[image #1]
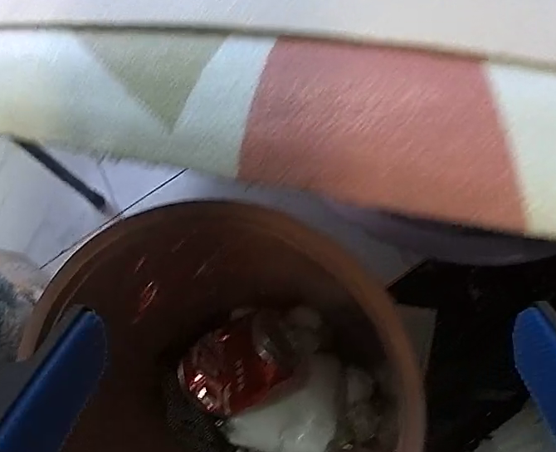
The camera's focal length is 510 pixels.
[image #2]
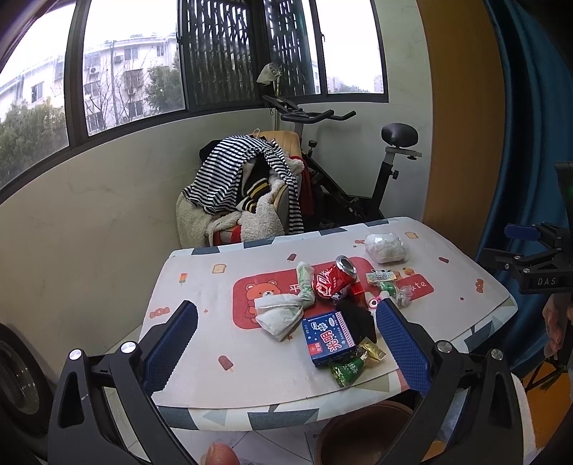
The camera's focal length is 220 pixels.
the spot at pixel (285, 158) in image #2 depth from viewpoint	41.0 inches
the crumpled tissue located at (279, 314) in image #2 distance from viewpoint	17.2 inches
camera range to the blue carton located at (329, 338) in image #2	14.1 inches
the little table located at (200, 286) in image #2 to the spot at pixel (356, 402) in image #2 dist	19.2 inches
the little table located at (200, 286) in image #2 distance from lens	22.9 inches
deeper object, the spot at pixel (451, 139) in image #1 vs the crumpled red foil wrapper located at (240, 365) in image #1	the crumpled red foil wrapper located at (240, 365) in image #1
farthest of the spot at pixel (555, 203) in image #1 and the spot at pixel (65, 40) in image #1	the spot at pixel (65, 40) in image #1
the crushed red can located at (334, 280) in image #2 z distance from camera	19.2 inches
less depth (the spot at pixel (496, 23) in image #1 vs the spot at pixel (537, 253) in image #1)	the spot at pixel (496, 23) in image #1
